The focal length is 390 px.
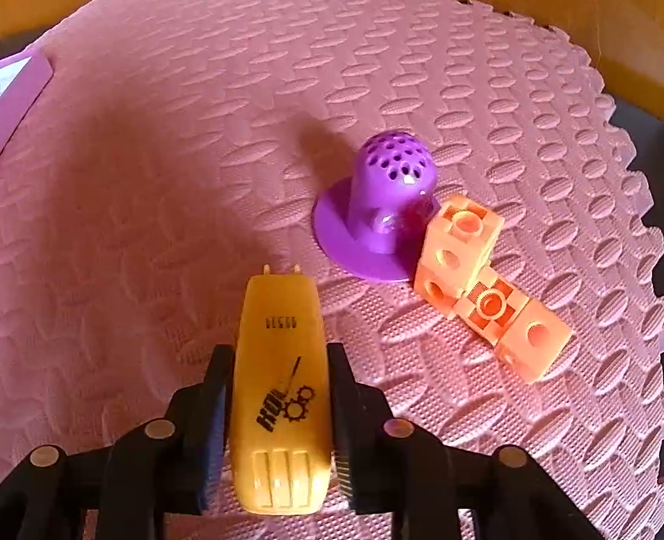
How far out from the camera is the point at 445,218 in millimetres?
118

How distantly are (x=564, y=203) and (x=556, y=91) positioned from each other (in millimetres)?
119

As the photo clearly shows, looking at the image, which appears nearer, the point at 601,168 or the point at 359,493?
the point at 359,493

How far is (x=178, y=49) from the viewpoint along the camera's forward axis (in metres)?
0.239

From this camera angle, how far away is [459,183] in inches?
6.98

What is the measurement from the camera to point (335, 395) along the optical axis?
3.74 inches

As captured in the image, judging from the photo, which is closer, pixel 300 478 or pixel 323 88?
pixel 300 478

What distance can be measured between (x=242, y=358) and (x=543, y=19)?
430 millimetres

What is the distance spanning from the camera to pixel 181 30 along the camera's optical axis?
10.13 inches

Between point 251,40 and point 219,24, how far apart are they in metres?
0.049

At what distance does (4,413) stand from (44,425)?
0.077 feet

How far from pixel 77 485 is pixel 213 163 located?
0.155 metres

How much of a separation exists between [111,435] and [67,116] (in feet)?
0.699

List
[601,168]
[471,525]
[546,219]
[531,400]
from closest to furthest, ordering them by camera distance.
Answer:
[471,525]
[531,400]
[546,219]
[601,168]

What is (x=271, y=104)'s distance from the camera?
0.665ft

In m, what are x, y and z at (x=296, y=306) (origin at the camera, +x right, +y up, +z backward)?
(-0.010, -0.011, -0.111)

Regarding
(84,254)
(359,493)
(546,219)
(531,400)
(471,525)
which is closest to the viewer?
(359,493)

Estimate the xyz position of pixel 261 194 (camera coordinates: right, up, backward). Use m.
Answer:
(-0.031, 0.034, -0.169)

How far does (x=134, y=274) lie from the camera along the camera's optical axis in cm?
14.6

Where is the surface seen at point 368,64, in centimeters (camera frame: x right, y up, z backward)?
(2.8, 13.4, -22.8)

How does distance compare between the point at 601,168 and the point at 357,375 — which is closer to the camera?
the point at 357,375

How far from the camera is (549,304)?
14.6cm

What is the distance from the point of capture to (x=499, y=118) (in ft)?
0.676
